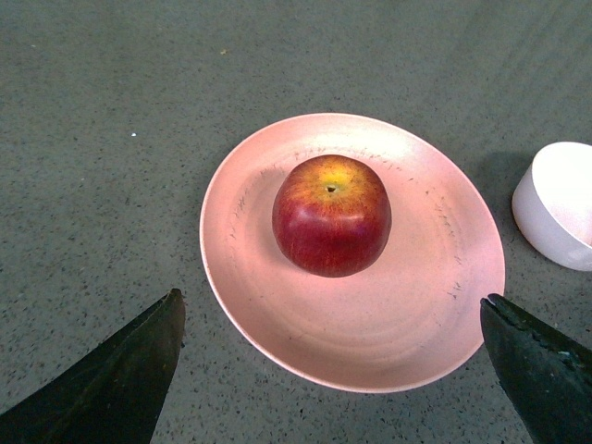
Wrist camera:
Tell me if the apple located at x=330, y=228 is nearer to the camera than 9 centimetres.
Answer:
no
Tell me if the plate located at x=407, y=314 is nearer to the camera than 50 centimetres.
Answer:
yes
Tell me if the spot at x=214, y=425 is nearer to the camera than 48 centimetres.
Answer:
yes
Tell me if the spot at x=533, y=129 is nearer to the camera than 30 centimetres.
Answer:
no
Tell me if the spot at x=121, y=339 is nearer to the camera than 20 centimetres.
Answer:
yes
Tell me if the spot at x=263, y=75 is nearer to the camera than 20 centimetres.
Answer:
no
